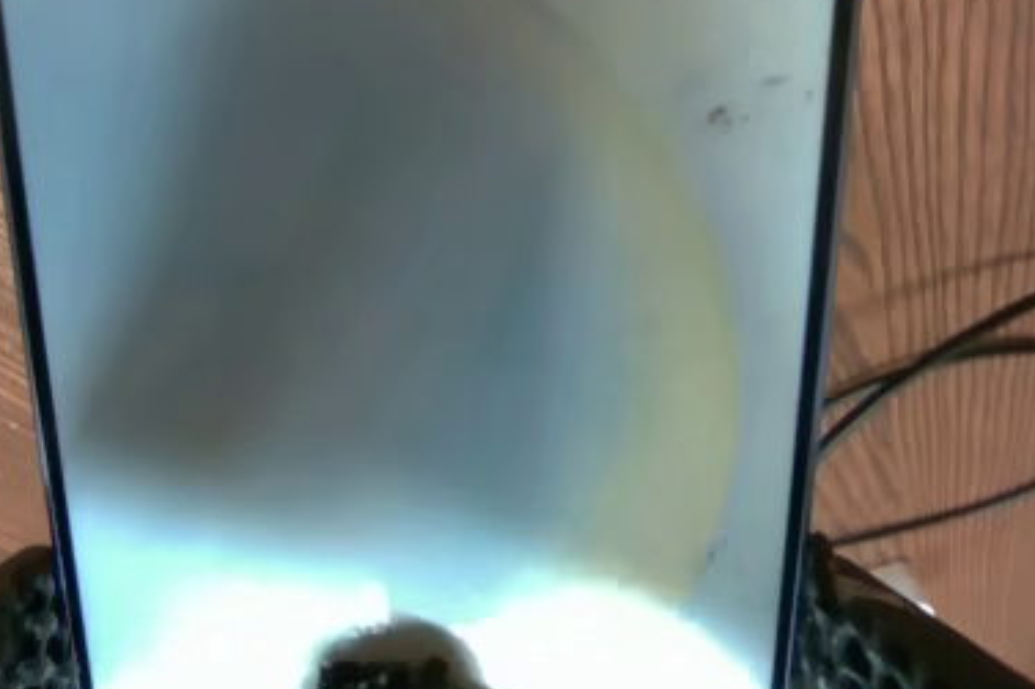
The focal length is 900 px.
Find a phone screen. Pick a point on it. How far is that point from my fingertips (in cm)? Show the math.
Where the fingertips would meet: at (435, 594), depth ≈ 9.5 cm
Phone screen: at (418, 196), depth ≈ 7.2 cm
Ahead = object depth − fingertip depth = 7.2 − 9.5 = -2.3 cm
Right of the fingertips ≈ -0.1 cm
Down from the fingertips ≈ -4.0 cm
Distance = √(ahead² + right² + down²) = √((-2.3)² + (-0.1)² + (-4.0)²) = 4.6 cm
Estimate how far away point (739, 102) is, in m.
0.071
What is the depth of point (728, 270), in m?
0.076
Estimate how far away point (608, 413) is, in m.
0.079
